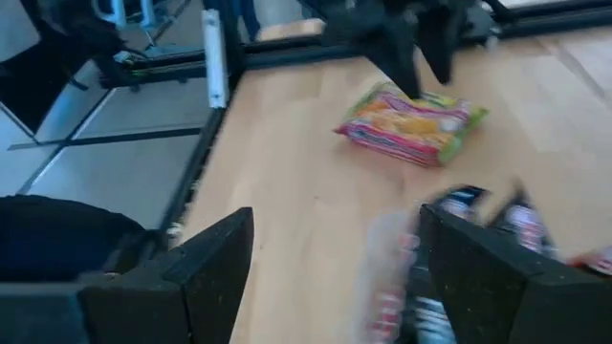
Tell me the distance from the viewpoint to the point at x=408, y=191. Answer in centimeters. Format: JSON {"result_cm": 31.2}
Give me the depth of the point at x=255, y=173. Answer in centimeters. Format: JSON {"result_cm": 37.0}
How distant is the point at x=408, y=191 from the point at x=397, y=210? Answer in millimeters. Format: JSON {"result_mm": 26}
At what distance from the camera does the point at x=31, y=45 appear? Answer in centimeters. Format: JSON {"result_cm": 196.2}
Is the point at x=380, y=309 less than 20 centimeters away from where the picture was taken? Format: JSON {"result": false}
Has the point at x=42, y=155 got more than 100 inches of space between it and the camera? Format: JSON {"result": false}
